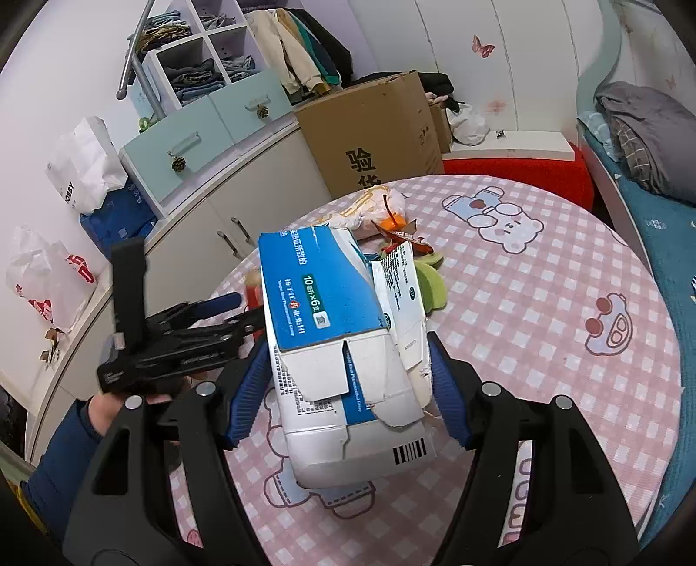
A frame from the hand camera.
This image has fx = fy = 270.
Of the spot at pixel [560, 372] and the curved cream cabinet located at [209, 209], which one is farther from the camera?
the curved cream cabinet located at [209, 209]
